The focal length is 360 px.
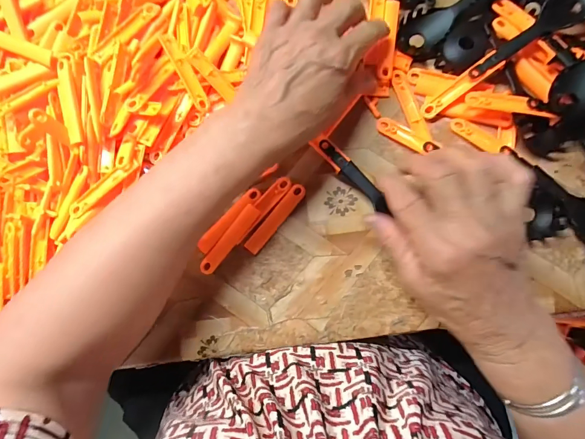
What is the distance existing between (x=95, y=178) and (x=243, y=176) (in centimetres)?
16.3

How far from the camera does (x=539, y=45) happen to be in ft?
1.063

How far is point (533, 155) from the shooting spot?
32.8 cm

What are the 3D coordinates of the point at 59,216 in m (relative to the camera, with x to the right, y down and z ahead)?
(-0.216, -0.003, 0.327)

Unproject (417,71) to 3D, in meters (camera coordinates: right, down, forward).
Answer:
(0.116, -0.138, 0.346)

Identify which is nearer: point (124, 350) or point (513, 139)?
point (124, 350)

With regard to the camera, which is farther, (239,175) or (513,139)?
(513,139)

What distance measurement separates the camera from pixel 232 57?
35.2cm

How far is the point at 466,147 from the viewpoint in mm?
331

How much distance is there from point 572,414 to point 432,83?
0.279 metres

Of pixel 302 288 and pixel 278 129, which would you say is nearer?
pixel 278 129

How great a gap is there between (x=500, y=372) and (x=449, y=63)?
0.258 m

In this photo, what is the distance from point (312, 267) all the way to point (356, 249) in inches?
1.67

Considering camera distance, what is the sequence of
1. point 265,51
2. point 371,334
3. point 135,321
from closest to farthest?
point 135,321, point 265,51, point 371,334

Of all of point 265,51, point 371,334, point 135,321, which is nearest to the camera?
point 135,321

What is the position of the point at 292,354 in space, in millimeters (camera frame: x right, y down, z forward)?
(0, 114, 307)

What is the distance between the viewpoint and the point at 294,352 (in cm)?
31.1

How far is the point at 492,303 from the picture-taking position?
25.4 centimetres

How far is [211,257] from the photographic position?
32.8 cm

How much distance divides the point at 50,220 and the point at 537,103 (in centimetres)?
43.9

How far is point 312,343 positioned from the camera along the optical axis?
0.322 m

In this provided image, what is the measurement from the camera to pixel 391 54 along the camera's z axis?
1.110 ft

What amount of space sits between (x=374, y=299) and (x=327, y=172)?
0.122 metres
